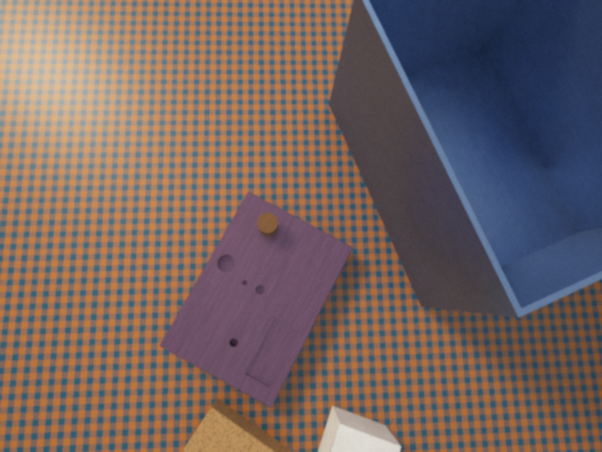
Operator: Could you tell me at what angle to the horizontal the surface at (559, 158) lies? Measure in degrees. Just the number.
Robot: 90
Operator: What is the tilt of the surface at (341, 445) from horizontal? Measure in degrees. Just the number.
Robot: 0
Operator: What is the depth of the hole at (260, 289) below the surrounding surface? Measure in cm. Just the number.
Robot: 0.6
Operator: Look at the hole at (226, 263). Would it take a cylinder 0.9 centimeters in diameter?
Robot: Yes
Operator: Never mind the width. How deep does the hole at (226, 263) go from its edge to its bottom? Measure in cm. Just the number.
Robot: 0.6
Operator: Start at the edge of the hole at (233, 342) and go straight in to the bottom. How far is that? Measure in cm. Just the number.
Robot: 1.4
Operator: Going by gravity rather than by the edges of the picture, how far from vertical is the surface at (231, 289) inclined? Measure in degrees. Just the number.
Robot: 90
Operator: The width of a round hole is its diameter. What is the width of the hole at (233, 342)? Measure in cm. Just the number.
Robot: 0.8
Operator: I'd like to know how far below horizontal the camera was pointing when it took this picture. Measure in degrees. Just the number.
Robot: 80
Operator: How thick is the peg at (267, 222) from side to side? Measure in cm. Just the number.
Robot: 1.9
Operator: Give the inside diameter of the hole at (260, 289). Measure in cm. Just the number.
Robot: 0.8
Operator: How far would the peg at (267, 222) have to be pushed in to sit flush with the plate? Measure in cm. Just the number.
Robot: 2.1
